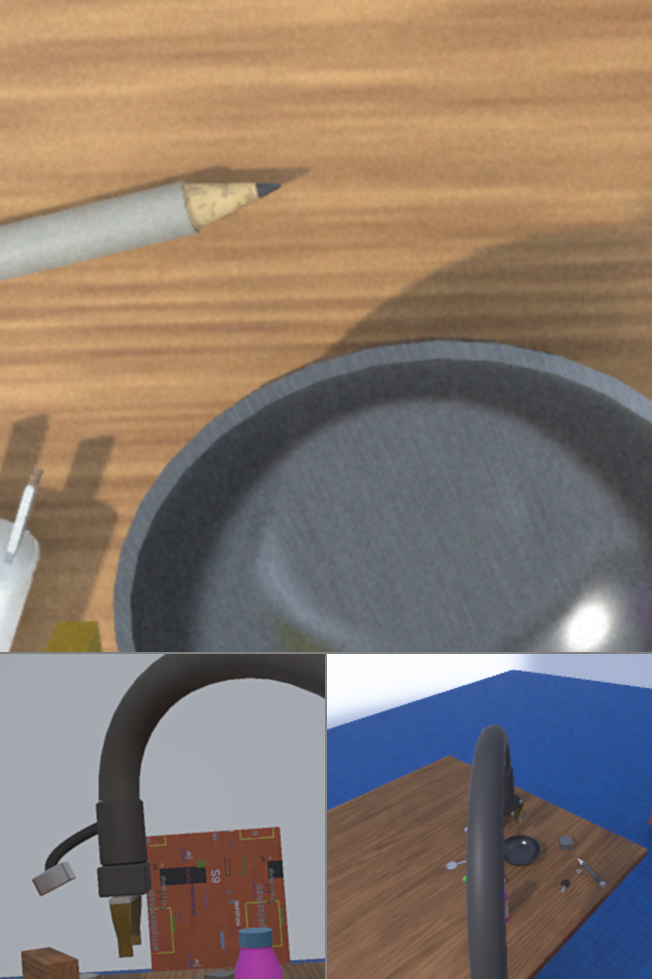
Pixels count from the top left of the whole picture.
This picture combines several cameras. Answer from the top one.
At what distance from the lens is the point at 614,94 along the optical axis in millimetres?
155

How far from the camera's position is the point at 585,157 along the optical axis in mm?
160

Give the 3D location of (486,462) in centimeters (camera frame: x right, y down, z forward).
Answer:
(3.1, 2.7, 18.0)

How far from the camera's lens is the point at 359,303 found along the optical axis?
0.561ft

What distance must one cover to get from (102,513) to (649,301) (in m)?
0.115

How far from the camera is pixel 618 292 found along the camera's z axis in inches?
6.70

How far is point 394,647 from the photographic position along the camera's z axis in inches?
7.85

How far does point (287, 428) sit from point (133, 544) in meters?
0.034

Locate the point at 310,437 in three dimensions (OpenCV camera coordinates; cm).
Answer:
(-0.3, 2.1, 17.6)

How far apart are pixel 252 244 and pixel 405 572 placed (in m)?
0.076

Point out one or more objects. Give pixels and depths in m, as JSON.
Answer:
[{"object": "pen", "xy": [2, 252], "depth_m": 0.157}, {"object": "bowl", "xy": [437, 515], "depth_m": 0.185}]

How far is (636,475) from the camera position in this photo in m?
0.170

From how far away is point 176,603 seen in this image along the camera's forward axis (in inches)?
6.95

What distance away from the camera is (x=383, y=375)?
164mm
